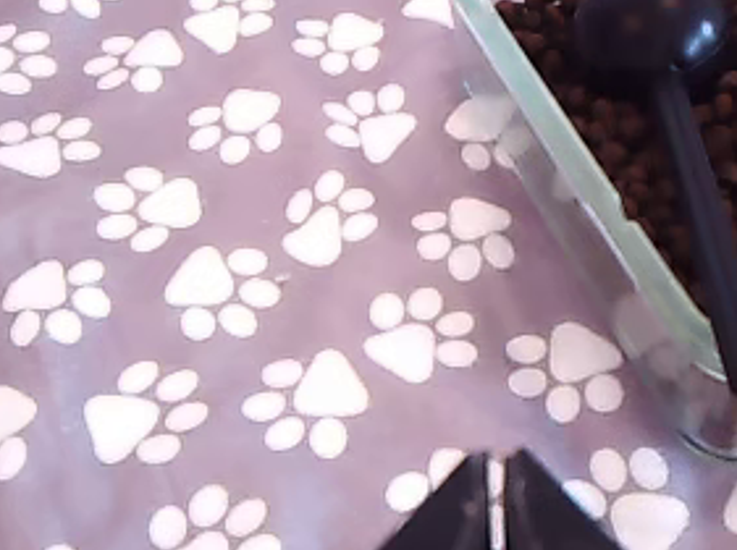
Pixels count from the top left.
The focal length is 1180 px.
Estimate the distance from the camera to the point at (69, 430). Measure in centimeters.
31.9
what is distance of the point at (691, 22) to the camera
Measure in centimeters.
31.4
Which one is deeper in the image, the point at (638, 216) or the point at (392, 252)?
point at (392, 252)
the point at (657, 182) further from lens than the point at (158, 171)
no
Say the depth of the point at (211, 271). Measure in centimeters.
34.8
